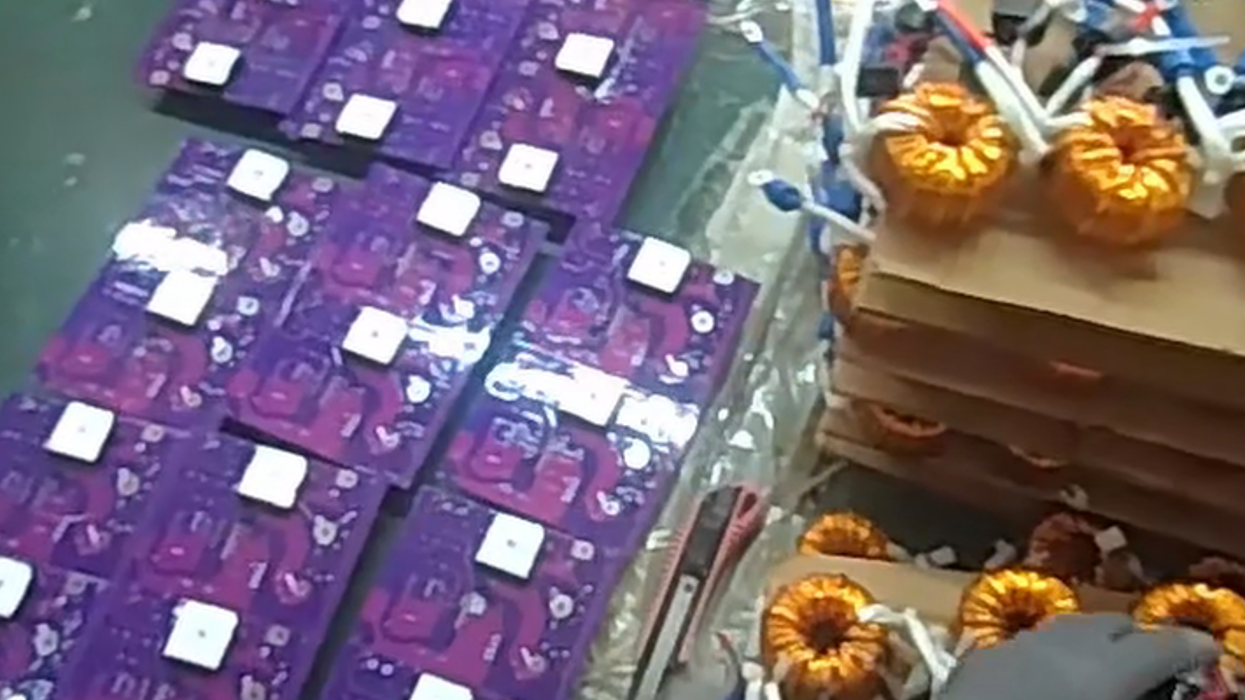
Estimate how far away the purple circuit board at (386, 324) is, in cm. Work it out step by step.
Opposite edges: (459, 189), (308, 455)
Actual span ~ 19.1 cm
Apparent span = sqrt((459 - 308)**2 + (455 - 189)**2) = 306 px
Focal length ~ 1330 px
Distance from the camera = focal length * actual span / apparent span = 1330 * 19.1 / 306 = 83.0 cm
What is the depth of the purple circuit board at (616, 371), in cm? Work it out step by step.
Opposite edges: (670, 243), (533, 521)
Actual span ~ 18.7 cm
Apparent span = sqrt((670 - 533)**2 + (521 - 243)**2) = 310 px
Distance from the camera = focal length * actual span / apparent span = 1330 * 18.7 / 310 = 80.2 cm
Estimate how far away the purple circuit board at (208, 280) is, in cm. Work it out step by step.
Opposite edges: (271, 154), (110, 410)
Actual span ~ 19.1 cm
Apparent span = sqrt((271 - 110)**2 + (410 - 154)**2) = 302 px
Distance from the camera = focal length * actual span / apparent span = 1330 * 19.1 / 302 = 84.1 cm
